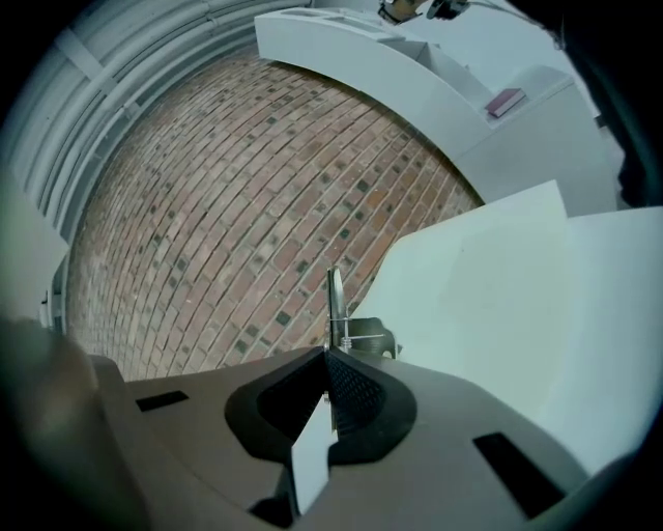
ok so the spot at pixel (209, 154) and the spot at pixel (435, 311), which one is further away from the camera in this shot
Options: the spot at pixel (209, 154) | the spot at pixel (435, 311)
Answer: the spot at pixel (209, 154)
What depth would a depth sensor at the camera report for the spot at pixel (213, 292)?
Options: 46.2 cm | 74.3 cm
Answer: 46.2 cm
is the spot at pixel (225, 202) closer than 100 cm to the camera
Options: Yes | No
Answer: Yes
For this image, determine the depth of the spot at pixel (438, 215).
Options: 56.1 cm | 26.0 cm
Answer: 56.1 cm
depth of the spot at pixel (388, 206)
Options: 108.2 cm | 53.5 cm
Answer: 53.5 cm
